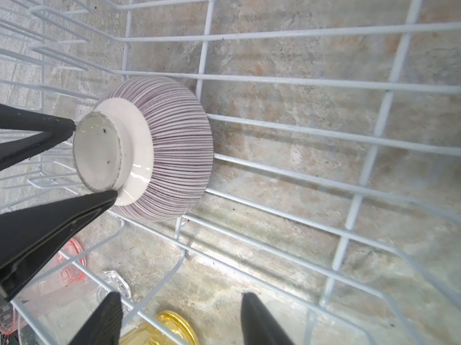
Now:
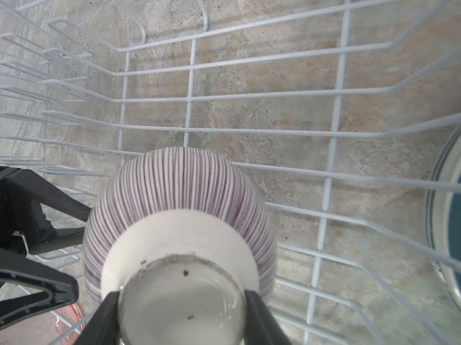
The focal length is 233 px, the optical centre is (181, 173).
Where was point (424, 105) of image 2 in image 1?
out of view
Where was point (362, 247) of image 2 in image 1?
[415, 188]
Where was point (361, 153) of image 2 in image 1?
[437, 65]
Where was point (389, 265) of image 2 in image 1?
[448, 209]
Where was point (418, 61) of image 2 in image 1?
out of view
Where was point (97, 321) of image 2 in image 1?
on the gripper
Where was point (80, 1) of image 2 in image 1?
out of view
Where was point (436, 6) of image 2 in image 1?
out of view
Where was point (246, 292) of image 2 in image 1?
moved
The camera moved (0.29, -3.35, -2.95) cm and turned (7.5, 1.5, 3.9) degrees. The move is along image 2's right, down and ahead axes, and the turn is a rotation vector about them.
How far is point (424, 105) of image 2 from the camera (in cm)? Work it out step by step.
In image 1: out of view, so can't triangulate
Depth: about 14.7 cm
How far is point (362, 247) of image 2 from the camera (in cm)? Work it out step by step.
In image 1: (415, 188)
Lens distortion: small
Corrected for the turn = (415, 188) rotated by (-7.5, -1.5, -3.9) degrees = (407, 203)
Shift in x = 407 - 362 = 45 px
Pixels from centre = 407 - 181 = 226 px
Depth = (focal length * move right - pixels from centre * move ahead) / shift = (233 * 0.29 - 226 * (-2.95)) / 45 = (67.57 - (-666.7)) / 45 = 734.27 / 45 = 16.3 cm
